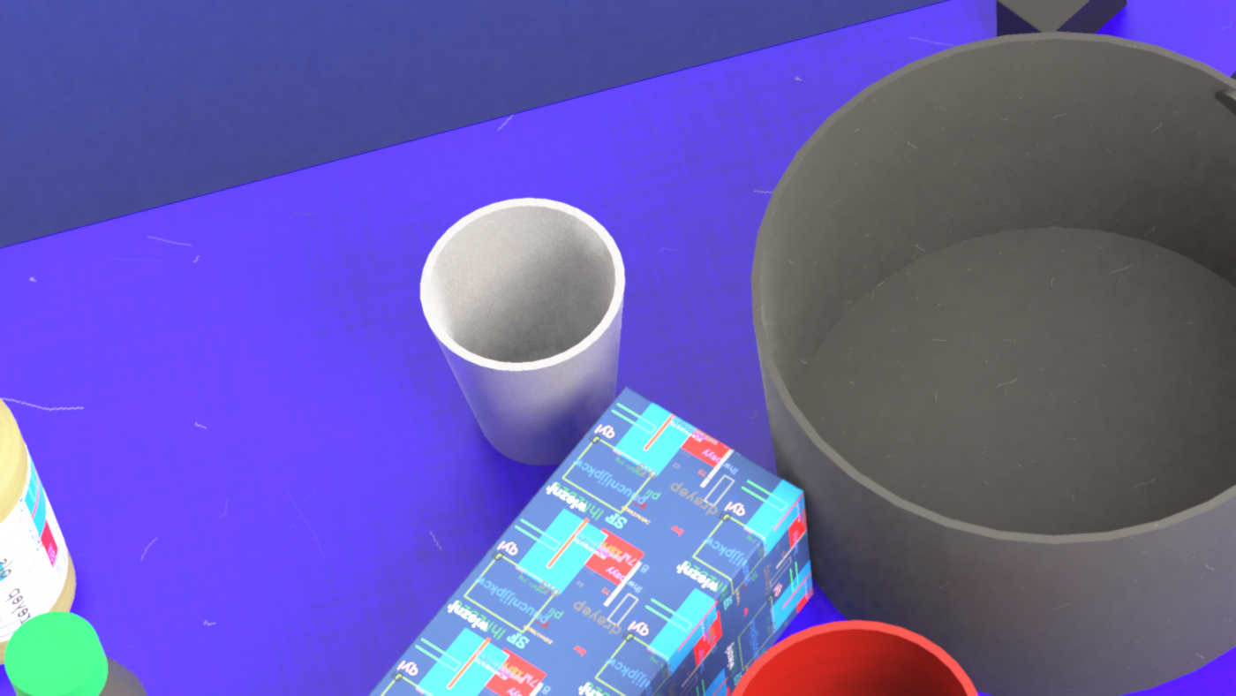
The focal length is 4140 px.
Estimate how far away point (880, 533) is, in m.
1.343
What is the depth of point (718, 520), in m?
1.369
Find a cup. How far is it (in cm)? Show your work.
Location: (529, 312)
Opposite edges: (484, 207), (592, 424)
Size in the image = √((592 − 484)² + (424 − 207)²) = 242 px
Real size ≈ 8.6 cm
Distance = focal length × real size ÷ size in the image = 4140 × 8.6 ÷ 242 = 147.1 cm
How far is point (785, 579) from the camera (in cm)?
140.1
